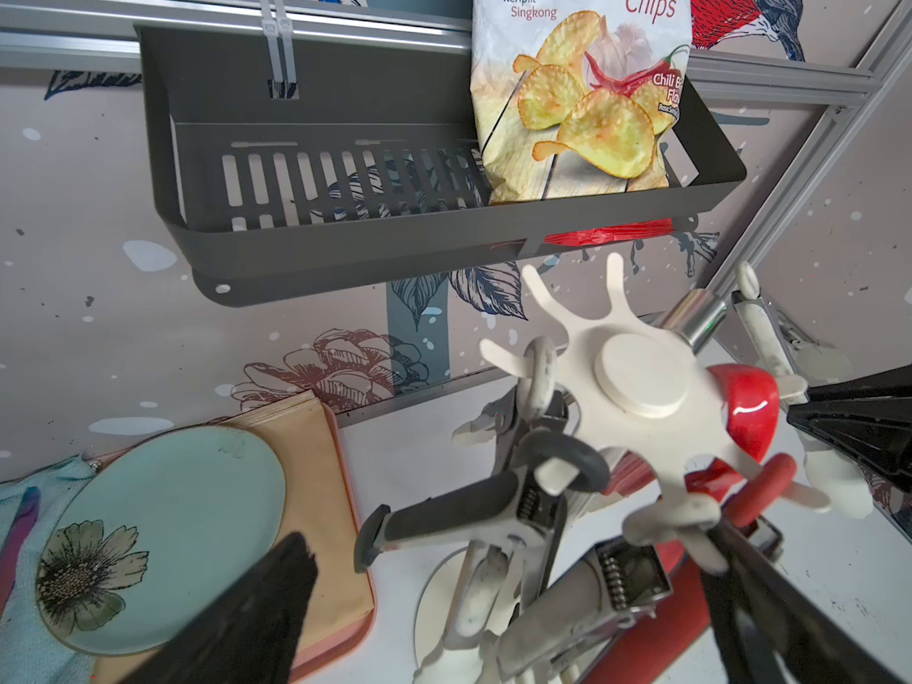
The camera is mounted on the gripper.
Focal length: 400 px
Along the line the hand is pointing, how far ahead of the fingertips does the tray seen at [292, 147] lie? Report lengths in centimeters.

22.2

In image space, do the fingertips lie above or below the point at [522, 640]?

above

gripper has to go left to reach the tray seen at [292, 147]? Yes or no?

yes

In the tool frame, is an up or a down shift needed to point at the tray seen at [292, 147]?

up

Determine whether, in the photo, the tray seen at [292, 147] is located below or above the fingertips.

above

